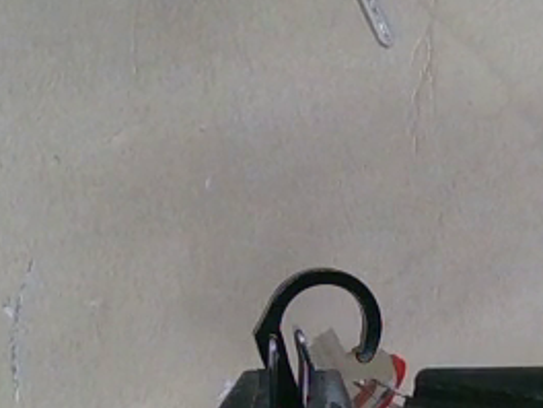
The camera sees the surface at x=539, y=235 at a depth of 27.1 centimeters.
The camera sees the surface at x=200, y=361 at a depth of 22.8 centimeters.
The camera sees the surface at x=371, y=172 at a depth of 25.2 centimeters.
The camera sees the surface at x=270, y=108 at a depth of 24.4 centimeters.
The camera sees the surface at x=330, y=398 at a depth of 12.3 centimeters.
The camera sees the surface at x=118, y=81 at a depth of 23.0 centimeters.
